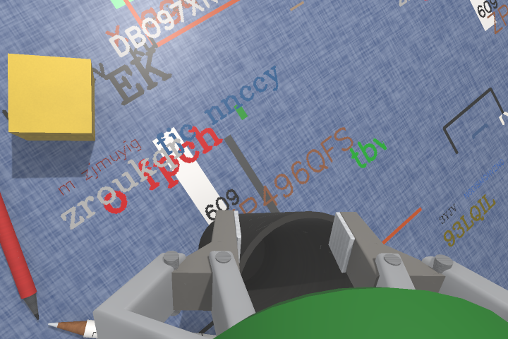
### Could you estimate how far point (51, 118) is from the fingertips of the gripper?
13.7 centimeters

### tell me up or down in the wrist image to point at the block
Up

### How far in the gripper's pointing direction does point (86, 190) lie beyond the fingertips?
9.2 centimeters

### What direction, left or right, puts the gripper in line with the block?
Left

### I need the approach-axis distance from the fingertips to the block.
7.8 centimeters

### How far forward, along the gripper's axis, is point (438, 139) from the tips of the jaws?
18.5 centimeters

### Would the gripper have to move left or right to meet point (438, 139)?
Right

